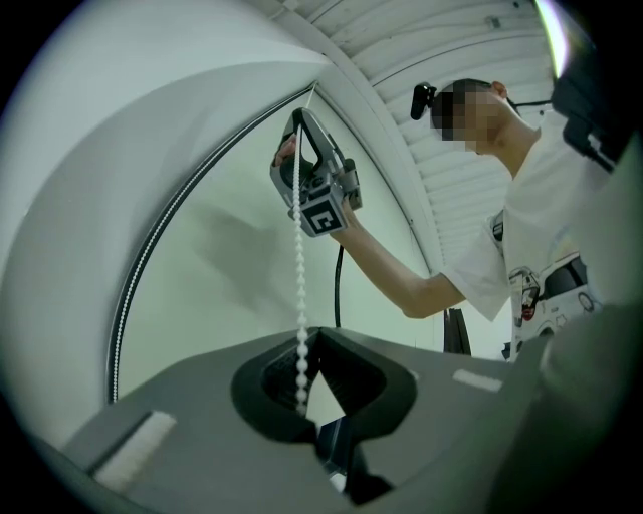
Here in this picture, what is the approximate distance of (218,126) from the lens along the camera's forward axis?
27.3 cm

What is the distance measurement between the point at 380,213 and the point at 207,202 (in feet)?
3.17

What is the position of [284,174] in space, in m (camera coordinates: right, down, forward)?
(-0.049, -0.113, 0.195)

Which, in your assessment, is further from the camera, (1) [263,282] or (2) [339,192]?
(1) [263,282]

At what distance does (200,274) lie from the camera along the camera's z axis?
219 millimetres

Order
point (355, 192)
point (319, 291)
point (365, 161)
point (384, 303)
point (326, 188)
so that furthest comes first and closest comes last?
point (365, 161)
point (384, 303)
point (319, 291)
point (355, 192)
point (326, 188)

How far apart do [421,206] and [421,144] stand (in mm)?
693

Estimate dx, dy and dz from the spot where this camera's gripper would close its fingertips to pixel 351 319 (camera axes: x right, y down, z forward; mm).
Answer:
(98, 166, 376)

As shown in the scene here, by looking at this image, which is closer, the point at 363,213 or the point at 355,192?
the point at 355,192

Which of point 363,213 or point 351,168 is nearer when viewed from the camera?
point 351,168

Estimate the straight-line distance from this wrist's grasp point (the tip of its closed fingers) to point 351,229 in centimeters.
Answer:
18.9

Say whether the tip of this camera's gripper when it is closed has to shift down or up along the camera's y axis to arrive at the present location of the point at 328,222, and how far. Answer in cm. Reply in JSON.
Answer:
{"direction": "up", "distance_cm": 10.0}

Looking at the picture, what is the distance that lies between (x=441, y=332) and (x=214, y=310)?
307.4 cm

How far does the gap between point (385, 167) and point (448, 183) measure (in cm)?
91.1

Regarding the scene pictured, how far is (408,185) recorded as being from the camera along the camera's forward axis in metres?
1.33

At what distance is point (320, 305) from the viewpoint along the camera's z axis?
400 mm

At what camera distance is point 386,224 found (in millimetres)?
1009

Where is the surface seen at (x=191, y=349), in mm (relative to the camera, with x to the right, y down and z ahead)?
(-207, 153, 177)

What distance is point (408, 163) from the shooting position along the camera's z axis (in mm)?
1215

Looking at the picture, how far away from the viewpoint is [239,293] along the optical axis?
262 millimetres

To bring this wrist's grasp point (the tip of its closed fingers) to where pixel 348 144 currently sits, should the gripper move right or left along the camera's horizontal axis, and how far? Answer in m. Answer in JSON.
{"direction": "right", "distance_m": 0.176}

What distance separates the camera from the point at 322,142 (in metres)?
0.20

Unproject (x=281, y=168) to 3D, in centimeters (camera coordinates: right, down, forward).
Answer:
(-5.2, -12.0, 19.0)

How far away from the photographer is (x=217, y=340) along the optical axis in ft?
0.70

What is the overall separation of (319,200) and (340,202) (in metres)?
0.03

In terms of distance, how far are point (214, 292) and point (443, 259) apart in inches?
148.69

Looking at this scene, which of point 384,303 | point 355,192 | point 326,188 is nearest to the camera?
point 326,188
